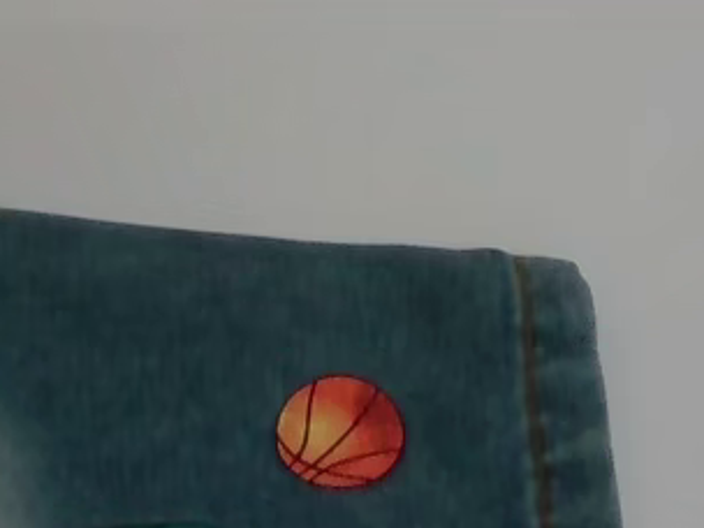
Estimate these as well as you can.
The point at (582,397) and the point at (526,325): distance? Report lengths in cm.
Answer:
2.1cm
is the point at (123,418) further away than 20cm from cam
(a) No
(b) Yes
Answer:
b
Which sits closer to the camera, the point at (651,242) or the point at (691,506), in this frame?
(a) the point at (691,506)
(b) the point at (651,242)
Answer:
a
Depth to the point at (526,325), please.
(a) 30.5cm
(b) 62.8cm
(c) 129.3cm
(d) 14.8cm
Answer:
a
